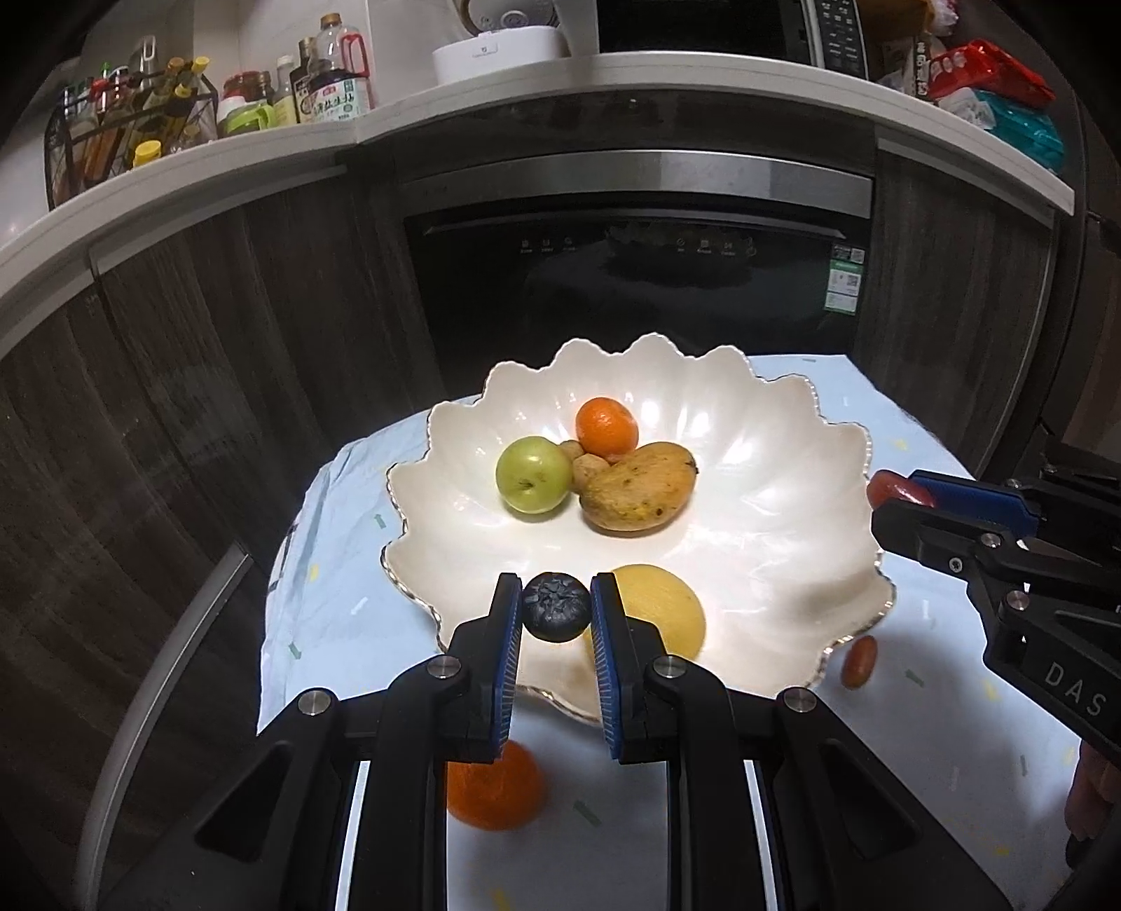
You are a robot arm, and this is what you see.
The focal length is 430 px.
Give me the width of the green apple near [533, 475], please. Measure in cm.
4.8 cm
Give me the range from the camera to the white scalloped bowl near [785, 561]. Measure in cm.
22.6 cm
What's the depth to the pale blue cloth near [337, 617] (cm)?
23.4 cm
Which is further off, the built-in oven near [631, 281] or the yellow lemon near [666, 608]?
the built-in oven
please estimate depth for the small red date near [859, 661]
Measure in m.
0.169 m
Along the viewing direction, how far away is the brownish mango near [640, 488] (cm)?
24.6 cm
